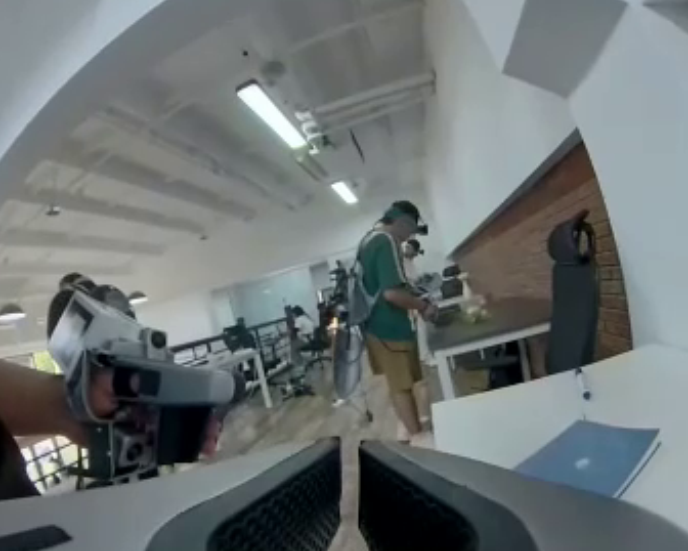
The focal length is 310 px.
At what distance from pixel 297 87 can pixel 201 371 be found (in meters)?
3.315

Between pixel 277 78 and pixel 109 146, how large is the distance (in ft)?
7.590

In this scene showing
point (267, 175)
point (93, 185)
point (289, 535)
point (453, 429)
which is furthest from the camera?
point (267, 175)

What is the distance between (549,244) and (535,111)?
1.828 ft

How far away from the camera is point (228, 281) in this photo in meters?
5.102

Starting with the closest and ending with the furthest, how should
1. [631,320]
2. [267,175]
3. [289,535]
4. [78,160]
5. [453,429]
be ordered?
1. [289,535]
2. [453,429]
3. [631,320]
4. [78,160]
5. [267,175]

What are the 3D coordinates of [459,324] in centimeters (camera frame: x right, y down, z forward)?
(71.1, 30.0, 180.6)

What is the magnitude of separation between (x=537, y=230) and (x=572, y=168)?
0.634m

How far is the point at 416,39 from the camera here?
7.833ft

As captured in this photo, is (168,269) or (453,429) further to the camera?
(168,269)

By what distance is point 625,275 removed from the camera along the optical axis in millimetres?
696

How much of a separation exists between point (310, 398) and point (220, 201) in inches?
139.96

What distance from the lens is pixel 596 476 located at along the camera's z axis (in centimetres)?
28.2

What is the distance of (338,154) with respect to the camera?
3.942 metres

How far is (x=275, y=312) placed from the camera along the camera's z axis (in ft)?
16.225

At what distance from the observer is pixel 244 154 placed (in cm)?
404.8

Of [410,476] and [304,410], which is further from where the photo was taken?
[304,410]

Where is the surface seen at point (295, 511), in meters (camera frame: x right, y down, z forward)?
(-0.015, 0.070, 0.077)

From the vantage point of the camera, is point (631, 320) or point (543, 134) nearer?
point (631, 320)

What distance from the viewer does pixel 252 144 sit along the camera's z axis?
3841mm

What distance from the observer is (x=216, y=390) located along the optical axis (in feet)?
0.667

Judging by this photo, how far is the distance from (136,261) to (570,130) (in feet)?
21.599

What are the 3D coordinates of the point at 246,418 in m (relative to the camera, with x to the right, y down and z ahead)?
(-1.164, 1.702, 3.369)
